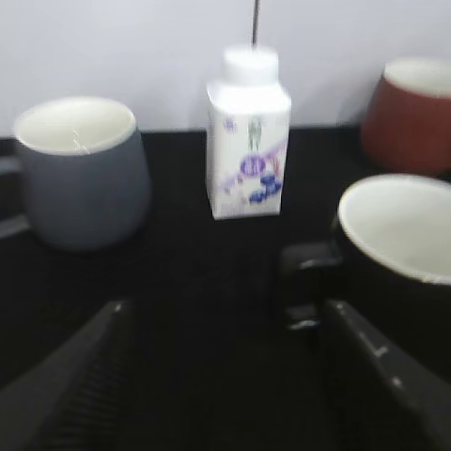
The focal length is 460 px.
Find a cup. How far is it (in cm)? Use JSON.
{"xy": [80, 162], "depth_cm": 28.2}
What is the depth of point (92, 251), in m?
0.322
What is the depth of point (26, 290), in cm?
29.3
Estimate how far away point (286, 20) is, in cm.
44.2
